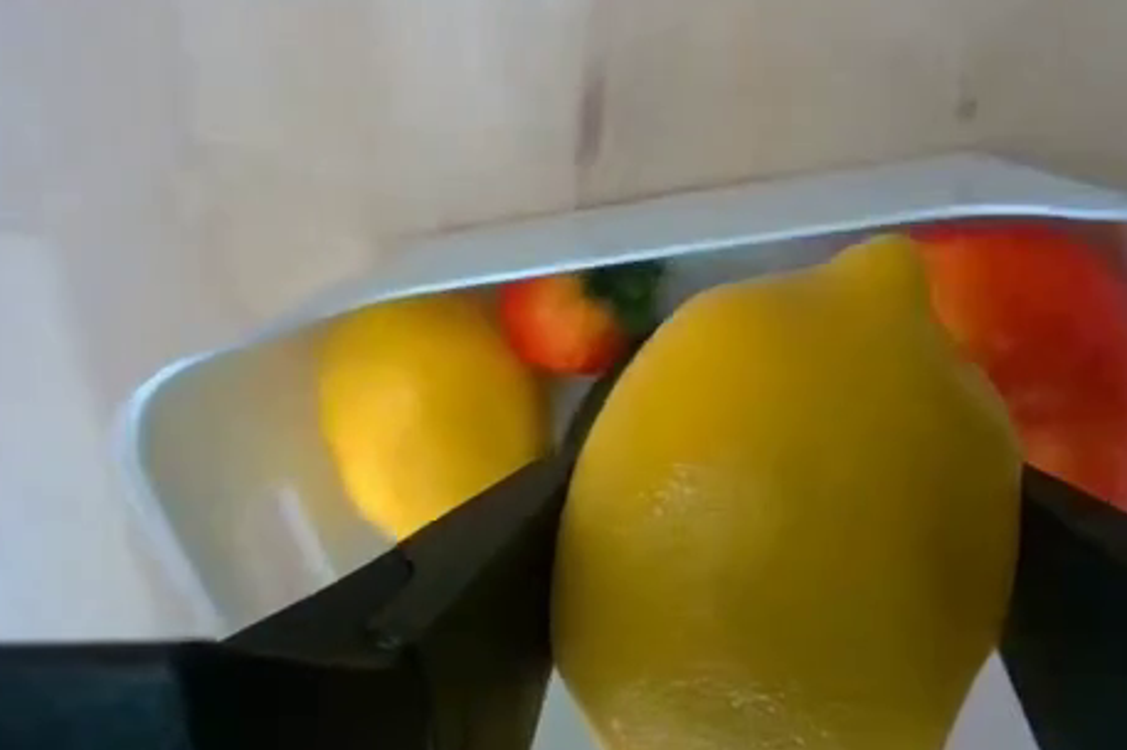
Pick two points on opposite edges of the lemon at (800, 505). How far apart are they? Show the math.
Real span ~ 4.8 cm
Endpoints: (565, 505), (1019, 505)
Apparent span = 1019 - 565 = 454 px
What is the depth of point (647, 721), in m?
0.080
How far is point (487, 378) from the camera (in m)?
0.170
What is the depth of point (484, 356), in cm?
17.0
